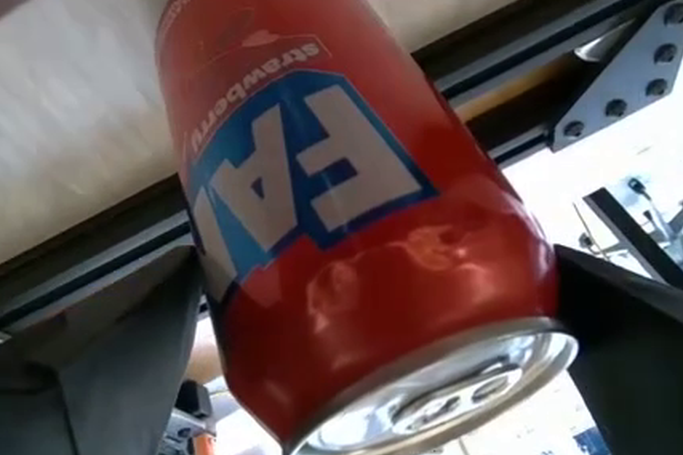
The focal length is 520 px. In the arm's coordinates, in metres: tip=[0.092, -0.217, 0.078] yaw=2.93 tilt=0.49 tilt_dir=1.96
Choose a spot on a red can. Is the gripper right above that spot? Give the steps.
Red can: at (351, 221)
Going straight down, the gripper lands at: (367, 274)
Gap right in the image: about -0.007 m
Gap up in the image: about 0.024 m
Image right, in the arm's axes = (cos(yaw), sin(yaw)) = (cos(2.93), sin(2.93)) = (-0.978, 0.210)
Image up, in the arm's axes = (-sin(yaw), cos(yaw)) = (-0.210, -0.978)
Move = gap right * image right + gap up * image up = -0.007 * (-0.978, 0.210) + 0.024 * (-0.210, -0.978) = (0.002, -0.025) m
New position = tip + move = (0.092, -0.217) + (0.002, -0.025) = (0.094, -0.242) m
Length of the move = sqrt(0.002^2 + (-0.025)^2) = 0.025 m
Lined up (within 0.02 m)? 0.025 >= 0.02, so no
